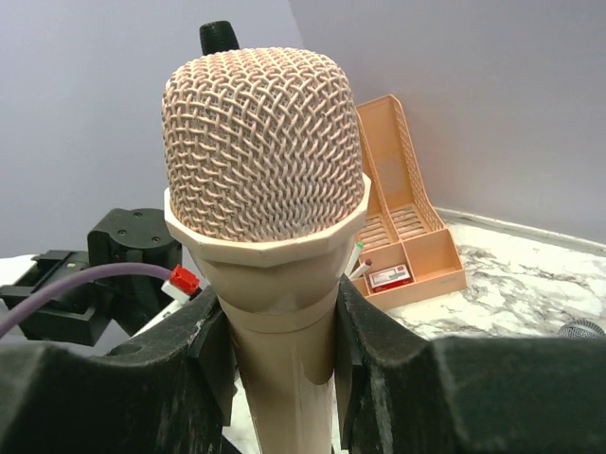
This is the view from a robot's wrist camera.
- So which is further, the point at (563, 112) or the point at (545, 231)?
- Probably the point at (545, 231).
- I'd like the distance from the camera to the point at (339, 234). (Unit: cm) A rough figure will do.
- Looks like 8cm.
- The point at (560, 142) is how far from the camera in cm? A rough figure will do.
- About 58cm from the camera.
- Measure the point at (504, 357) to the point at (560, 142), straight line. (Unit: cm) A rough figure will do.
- Close to 69cm.
